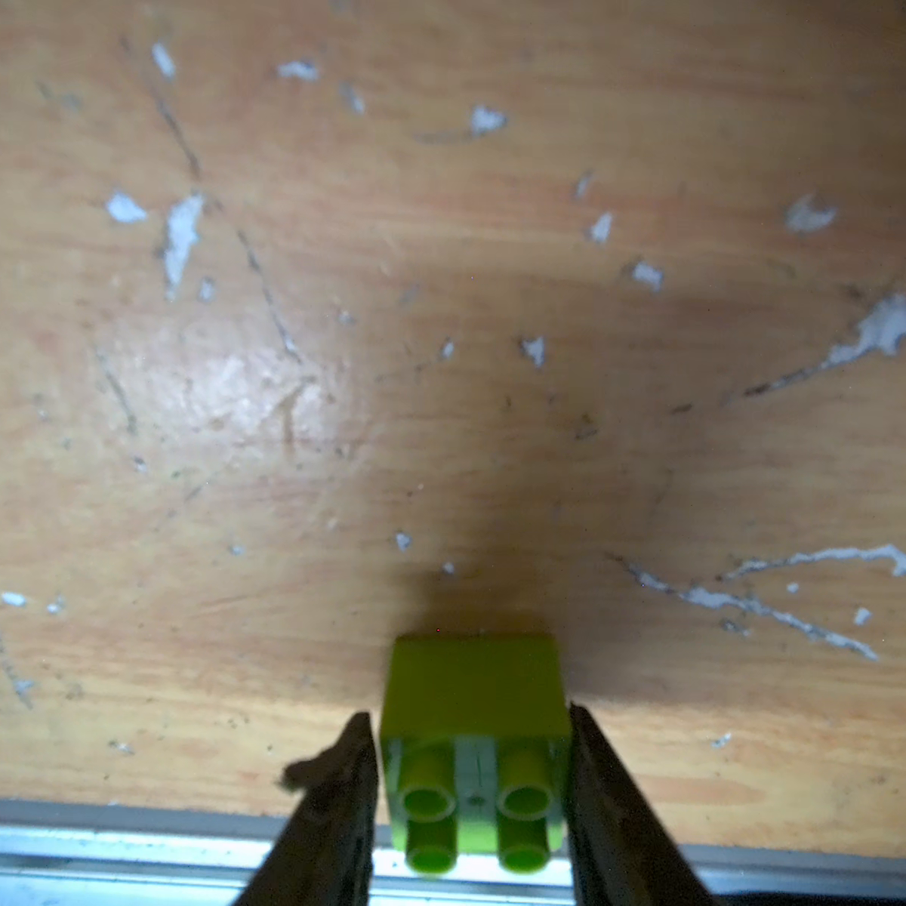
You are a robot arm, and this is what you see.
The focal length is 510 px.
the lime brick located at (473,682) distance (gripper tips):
1.4 cm
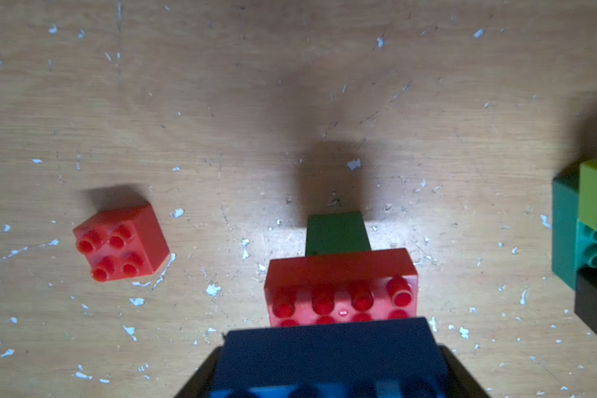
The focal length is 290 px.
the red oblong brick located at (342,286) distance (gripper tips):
2.6 cm
